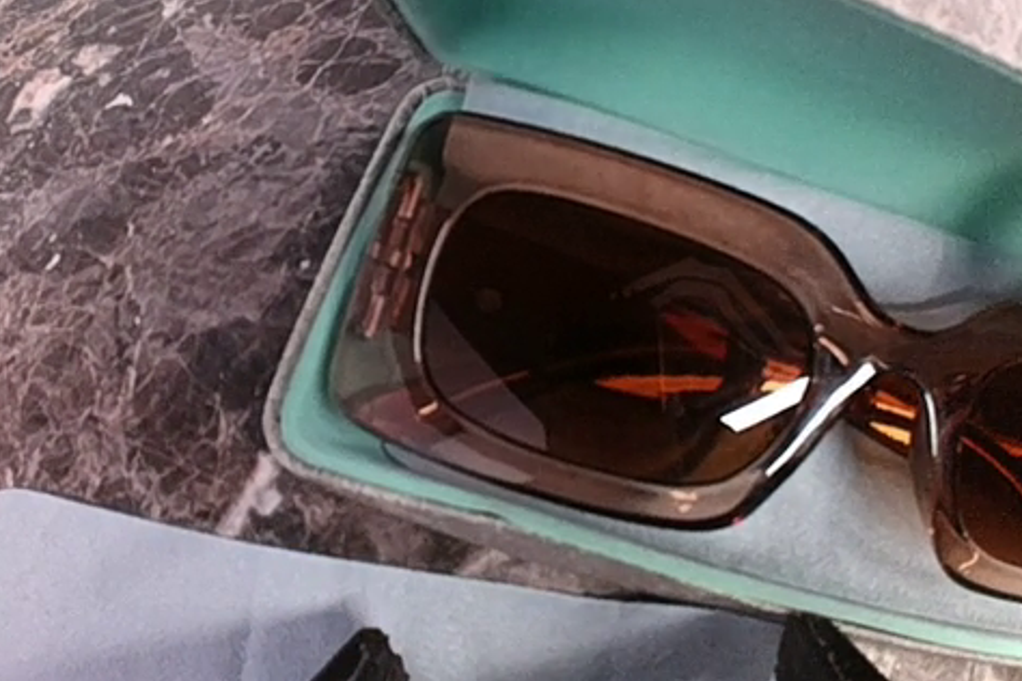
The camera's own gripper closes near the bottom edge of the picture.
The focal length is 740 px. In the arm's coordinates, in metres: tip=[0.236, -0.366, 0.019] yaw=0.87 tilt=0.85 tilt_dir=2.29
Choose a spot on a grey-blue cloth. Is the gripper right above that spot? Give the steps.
Grey-blue cloth: at (130, 649)
Spot straight below the gripper: (587, 656)
Offset right in the image ≈ -0.072 m
Offset up in the image ≈ -0.005 m
Image right, in the arm's axes = (cos(yaw), sin(yaw)) = (cos(0.87), sin(0.87)) = (0.645, 0.764)
Image up, in the arm's axes = (-sin(yaw), cos(yaw)) = (-0.764, 0.645)
Move = offset right * image right + offset up * image up = -0.072 * (0.645, 0.764) + (-0.005) * (-0.764, 0.645) = (-0.043, -0.058) m
Goal = tip + move = (0.236, -0.366) + (-0.043, -0.058) = (0.193, -0.424) m
Distance to move = sqrt((-0.043)^2 + (-0.058)^2) = 0.072 m
Lined up (within 0.02 m)? 0.072 >= 0.02, so no
